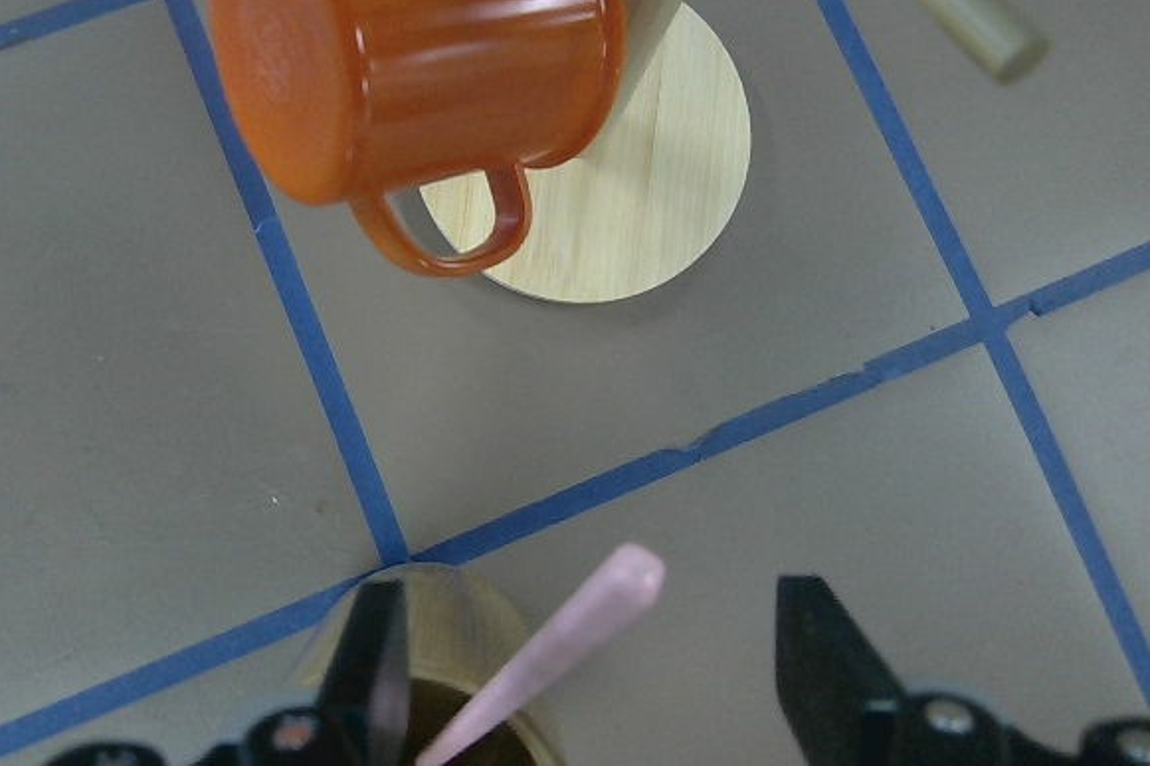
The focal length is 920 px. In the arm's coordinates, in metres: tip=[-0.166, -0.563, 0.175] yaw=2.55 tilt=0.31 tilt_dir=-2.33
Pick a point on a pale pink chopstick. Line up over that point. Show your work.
Pale pink chopstick: at (557, 654)
Where the gripper would land: (588, 622)
Gap right in the picture ~ -0.006 m
Gap up in the picture ~ -0.003 m
Picture right, in the arm's axes = (cos(yaw), sin(yaw)) = (cos(2.55), sin(2.55)) = (-0.830, 0.558)
Picture up, in the arm's axes = (-sin(yaw), cos(yaw)) = (-0.558, -0.830)
Move = gap right * picture right + gap up * picture up = -0.006 * (-0.830, 0.558) + (-0.003) * (-0.558, -0.830) = (0.007, -0.001) m
New position = tip + move = (-0.166, -0.563) + (0.007, -0.001) = (-0.159, -0.564) m
Length of the move = sqrt(0.007**2 + (-0.001)**2) = 0.007 m
Lined up to begin with (within 0.02 m)? 0.007 < 0.02, so yes
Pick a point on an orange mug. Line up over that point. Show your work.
Orange mug: at (420, 14)
Where the gripper would land: (588, 622)
Gap right in the picture ~ -0.030 m
Gap up in the picture ~ 0.114 m
Picture right, in the arm's axes = (cos(yaw), sin(yaw)) = (cos(2.55), sin(2.55)) = (-0.830, 0.558)
Picture up, in the arm's axes = (-sin(yaw), cos(yaw)) = (-0.558, -0.830)
Move = gap right * picture right + gap up * picture up = -0.030 * (-0.830, 0.558) + 0.114 * (-0.558, -0.830) = (-0.039, -0.111) m
New position = tip + move = (-0.166, -0.563) + (-0.039, -0.111) = (-0.205, -0.674) m
Length of the move = sqrt((-0.039)**2 + (-0.111)**2) = 0.118 m
Lined up to begin with (within 0.02 m)? 0.118 >= 0.02, so no
